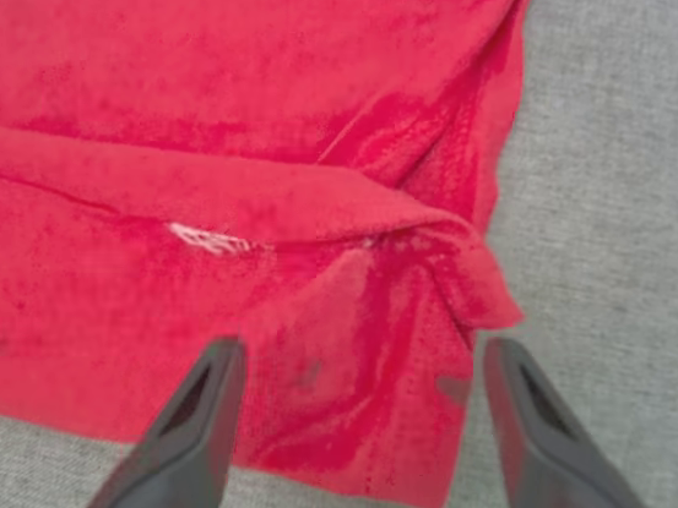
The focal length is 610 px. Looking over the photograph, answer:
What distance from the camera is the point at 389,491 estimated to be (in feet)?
0.45

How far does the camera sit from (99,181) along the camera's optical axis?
6.22 inches

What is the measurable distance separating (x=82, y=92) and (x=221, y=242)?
0.06m

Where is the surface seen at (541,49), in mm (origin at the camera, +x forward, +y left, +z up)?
(172, -56, 57)

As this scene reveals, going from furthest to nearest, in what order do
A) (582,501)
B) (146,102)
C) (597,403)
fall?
(146,102)
(597,403)
(582,501)

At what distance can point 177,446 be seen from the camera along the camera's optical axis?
80 millimetres

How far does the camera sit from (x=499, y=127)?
0.16 m

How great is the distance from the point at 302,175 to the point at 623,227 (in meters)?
0.08

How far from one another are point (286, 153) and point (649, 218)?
9.6 centimetres

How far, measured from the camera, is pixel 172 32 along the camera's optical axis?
0.18 meters

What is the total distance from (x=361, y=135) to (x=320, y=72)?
0.02 metres

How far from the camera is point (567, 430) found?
8.3 centimetres

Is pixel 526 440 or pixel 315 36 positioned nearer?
pixel 526 440

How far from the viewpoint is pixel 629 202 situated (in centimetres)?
15.7

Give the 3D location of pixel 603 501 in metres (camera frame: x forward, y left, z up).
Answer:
(0.070, -0.033, -0.030)

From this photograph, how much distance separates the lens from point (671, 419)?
0.463 feet

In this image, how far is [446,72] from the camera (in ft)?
0.53

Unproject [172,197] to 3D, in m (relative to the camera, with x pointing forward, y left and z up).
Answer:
(0.156, 0.042, 0.014)

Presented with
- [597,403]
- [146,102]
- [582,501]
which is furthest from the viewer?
[146,102]

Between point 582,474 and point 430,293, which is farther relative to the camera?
point 430,293

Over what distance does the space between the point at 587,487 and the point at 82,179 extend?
0.455 feet

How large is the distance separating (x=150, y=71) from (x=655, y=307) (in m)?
0.15
